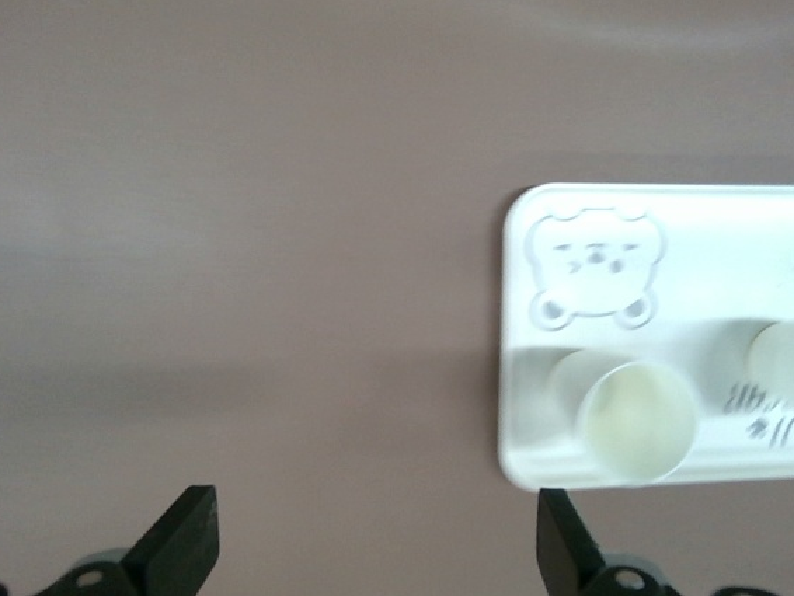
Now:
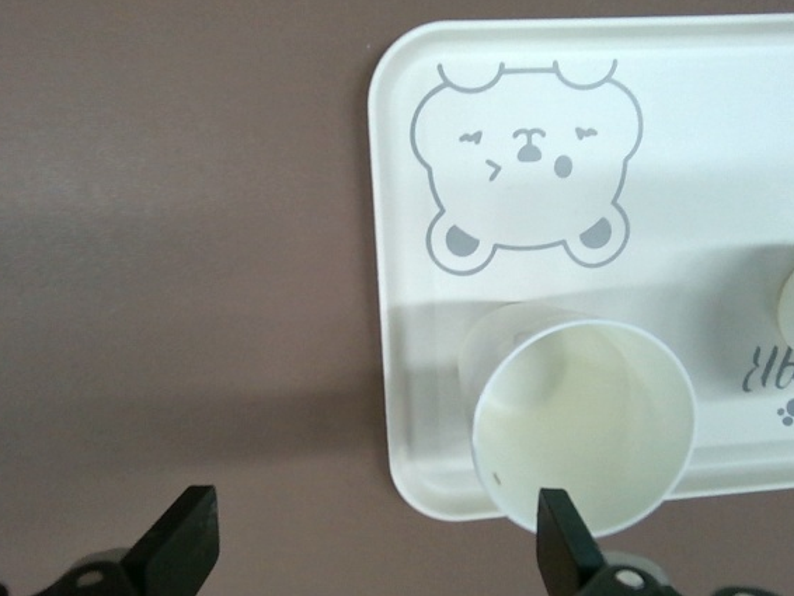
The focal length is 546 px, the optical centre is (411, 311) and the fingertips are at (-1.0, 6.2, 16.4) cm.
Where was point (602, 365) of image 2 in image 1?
[640, 393]
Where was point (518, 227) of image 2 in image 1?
[588, 303]
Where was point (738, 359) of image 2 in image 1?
[721, 392]
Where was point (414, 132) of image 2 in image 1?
[526, 242]
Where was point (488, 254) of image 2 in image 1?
[569, 318]
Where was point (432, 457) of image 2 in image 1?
[527, 448]
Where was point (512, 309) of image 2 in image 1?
[583, 353]
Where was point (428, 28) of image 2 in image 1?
[545, 187]
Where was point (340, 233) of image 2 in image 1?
[477, 302]
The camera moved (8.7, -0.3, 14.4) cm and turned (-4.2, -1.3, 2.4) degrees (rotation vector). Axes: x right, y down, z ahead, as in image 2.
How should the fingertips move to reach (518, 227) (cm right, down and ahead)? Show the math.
Match in image 1: (588, 303)
Lens distortion: small
With the camera's turn undone = (588, 303) rotated by (4.2, 1.3, -2.4) degrees = (601, 255)
Shift in x = 601 - 518 = 83 px
Pixels from centre = 601 - 411 = 190 px
Depth = (focal length × move right - pixels from centre × move ahead) / shift = (546 × 8.7 - 190 × 14.4) / 83 = (4750.2 - 2736) / 83 = 2014.2 / 83 = 24.3 cm
Right of the camera = (x - centre x) × depth / focal length = (518 - 411) × 24.3 / 546 = 4.8 cm
Down from the camera = (y - centre y) × depth / focal length = (227 - 311) × 24.3 / 546 = -3.7 cm
From the fingertips = (right, down, depth) - fingertips = (4.8, -3.7, 24.3) - (-1.0, 6.2, 16.4) = (5.8, -9.9, 7.9) cm
Between the fingers? no
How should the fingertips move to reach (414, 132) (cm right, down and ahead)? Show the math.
Match in image 1: (526, 242)
Lens distortion: small
With the camera's turn undone = (526, 242) rotated by (4.2, 1.3, -2.4) degrees = (537, 195)
Shift in x = 537 - 414 = 123 px
Pixels from centre = 537 - 411 = 126 px
Depth = (focal length × move right - pixels from centre × move ahead) / shift = (546 × 8.7 - 126 × 14.4) / 123 = (4750.2 - 1814.4) / 123 = 2935.8 / 123 = 23.9 cm
Right of the camera = (x - centre x) × depth / focal length = (414 - 411) × 23.9 / 546 = 0.1 cm
Down from the camera = (y - centre y) × depth / focal length = (132 - 311) × 23.9 / 546 = -7.8 cm
From the fingertips = (right, down, depth) - fingertips = (0.1, -7.8, 23.9) - (-1.0, 6.2, 16.4) = (1.1, -14.0, 7.5) cm
Between the fingers? no
